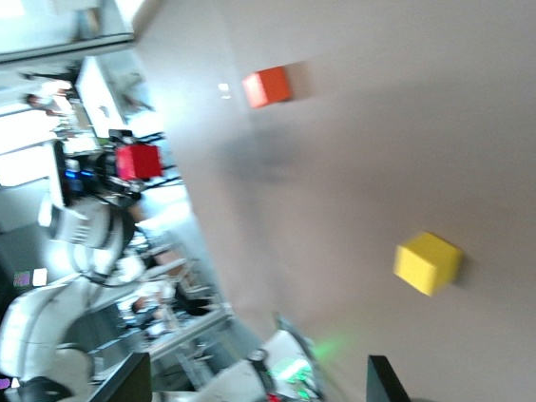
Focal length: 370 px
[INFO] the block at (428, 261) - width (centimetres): 7.9
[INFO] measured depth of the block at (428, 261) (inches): 16.7
